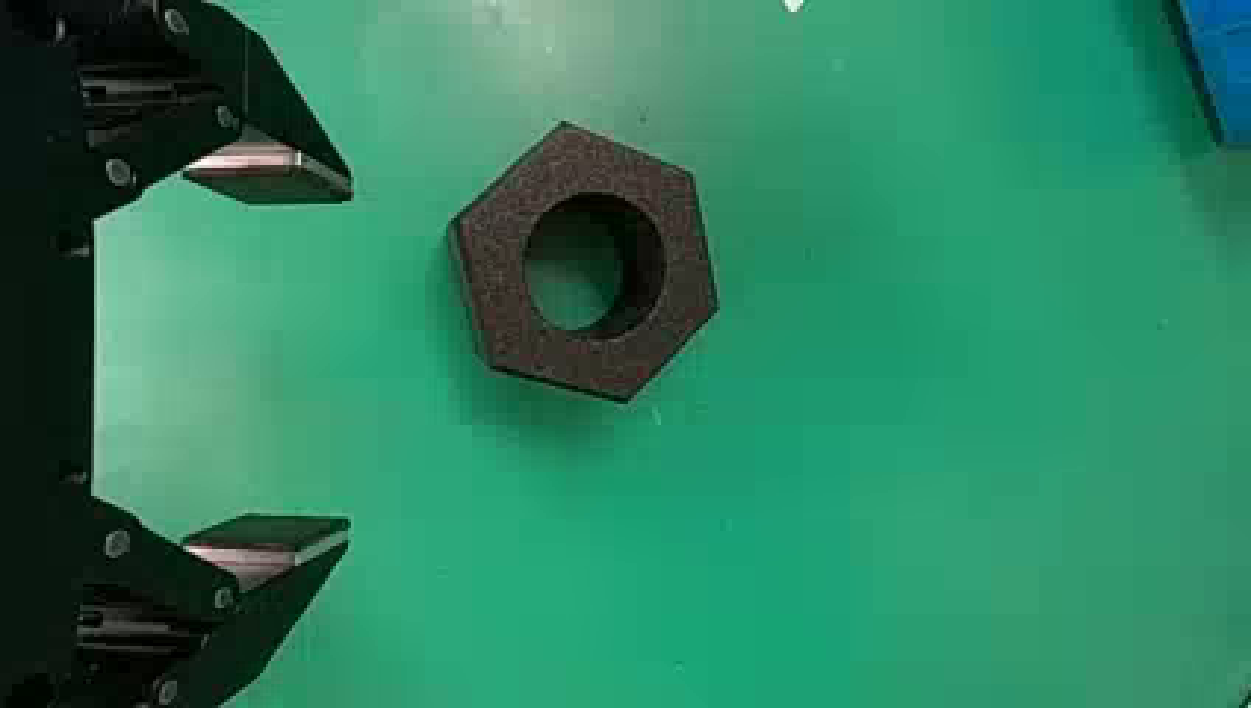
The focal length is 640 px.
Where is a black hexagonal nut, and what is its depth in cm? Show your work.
Position in the image: (585, 172)
Opposite edges: (488, 364), (680, 172)
Size in pixels = sqrt((680 - 488)^2 + (364 - 172)^2) = 272 px
Physical size ≈ 9.7 cm
Distance = focal length * physical size / size in pixels = 640 * 9.7 / 272 = 22.8 cm
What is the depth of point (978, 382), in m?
0.349
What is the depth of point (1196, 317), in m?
0.399
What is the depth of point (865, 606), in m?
0.340
